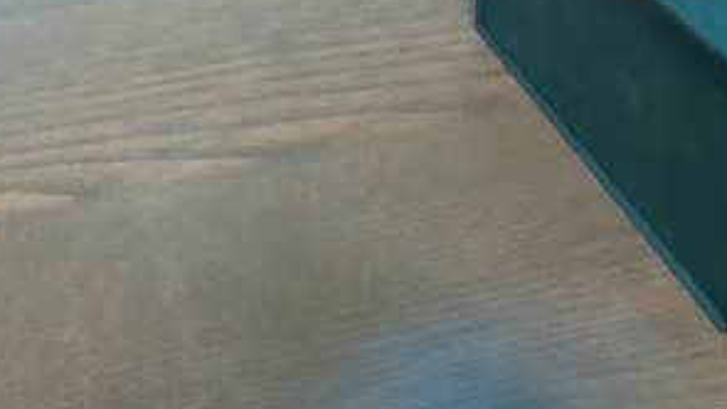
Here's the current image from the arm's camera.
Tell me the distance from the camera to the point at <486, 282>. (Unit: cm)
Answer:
27.7 cm.
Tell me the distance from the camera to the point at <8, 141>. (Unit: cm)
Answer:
33.8 cm.
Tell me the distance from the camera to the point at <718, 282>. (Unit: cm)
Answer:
25.5 cm.
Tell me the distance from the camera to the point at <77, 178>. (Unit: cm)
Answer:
32.1 cm.
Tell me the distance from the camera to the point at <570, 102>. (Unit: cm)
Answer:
30.9 cm.
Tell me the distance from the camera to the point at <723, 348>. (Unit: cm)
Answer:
25.5 cm.
